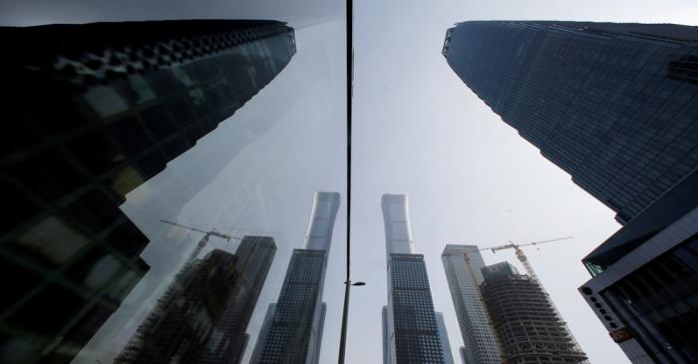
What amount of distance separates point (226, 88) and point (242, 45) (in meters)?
3.81

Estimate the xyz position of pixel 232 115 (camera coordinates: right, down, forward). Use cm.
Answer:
(-278, -160, 620)

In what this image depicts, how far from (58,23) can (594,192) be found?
334 feet

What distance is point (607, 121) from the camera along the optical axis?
224 feet

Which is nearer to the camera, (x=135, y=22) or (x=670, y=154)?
(x=135, y=22)

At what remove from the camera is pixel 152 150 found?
14.5ft

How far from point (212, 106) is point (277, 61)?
4.04m

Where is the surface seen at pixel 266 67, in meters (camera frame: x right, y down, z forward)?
(-3.19, -4.45, 10.07)

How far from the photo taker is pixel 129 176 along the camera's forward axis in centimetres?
343

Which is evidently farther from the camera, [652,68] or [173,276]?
[652,68]

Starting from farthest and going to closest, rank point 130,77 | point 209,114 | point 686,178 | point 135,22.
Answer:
1. point 686,178
2. point 209,114
3. point 135,22
4. point 130,77

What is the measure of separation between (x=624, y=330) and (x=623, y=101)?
60.0 m

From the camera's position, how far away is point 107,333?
3975 mm

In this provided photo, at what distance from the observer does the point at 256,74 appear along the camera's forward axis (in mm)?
9828

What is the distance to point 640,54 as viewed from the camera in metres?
61.1

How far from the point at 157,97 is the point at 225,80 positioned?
493 centimetres

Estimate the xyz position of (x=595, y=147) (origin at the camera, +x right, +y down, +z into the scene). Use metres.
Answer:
(68.28, -9.66, 71.81)

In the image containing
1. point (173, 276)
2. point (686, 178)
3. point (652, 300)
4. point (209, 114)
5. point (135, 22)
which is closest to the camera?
point (135, 22)

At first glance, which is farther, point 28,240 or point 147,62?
point 147,62

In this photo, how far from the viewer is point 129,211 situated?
12.3 ft

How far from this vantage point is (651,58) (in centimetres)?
5897

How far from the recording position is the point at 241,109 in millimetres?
6465

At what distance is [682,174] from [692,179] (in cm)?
2623
